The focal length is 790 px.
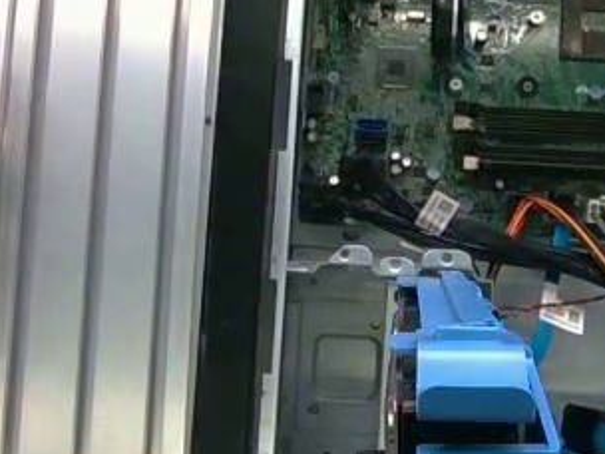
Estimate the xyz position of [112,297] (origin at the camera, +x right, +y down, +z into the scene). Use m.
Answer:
(-0.104, 0.039, 0.460)

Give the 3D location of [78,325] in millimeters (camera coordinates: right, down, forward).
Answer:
(-123, 54, 462)

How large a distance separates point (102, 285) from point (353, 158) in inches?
6.29

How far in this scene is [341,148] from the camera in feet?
1.38

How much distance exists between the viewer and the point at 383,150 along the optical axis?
41.5cm

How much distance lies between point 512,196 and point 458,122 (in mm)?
47

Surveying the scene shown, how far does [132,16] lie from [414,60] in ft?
0.55

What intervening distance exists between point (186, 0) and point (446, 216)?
0.702ft

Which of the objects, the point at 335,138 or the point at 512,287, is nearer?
the point at 512,287

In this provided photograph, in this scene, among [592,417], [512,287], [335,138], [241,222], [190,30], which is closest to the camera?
[592,417]

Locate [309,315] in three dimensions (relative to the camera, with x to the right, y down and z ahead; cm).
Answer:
(0.5, 4.8, 44.1)

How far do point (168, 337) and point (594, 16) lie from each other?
29.2 centimetres

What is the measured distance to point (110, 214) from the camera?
1.516 feet

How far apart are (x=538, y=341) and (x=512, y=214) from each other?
73 mm

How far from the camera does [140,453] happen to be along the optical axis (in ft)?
1.49

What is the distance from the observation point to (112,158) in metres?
0.46

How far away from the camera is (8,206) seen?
1.546 ft

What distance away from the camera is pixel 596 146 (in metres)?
0.40

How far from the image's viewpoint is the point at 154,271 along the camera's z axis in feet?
1.50

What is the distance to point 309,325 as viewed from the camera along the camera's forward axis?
0.44m

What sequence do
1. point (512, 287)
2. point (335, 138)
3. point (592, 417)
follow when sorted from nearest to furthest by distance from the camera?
point (592, 417), point (512, 287), point (335, 138)

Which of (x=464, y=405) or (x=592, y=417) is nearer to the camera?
(x=464, y=405)

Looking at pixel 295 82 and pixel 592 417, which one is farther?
pixel 295 82
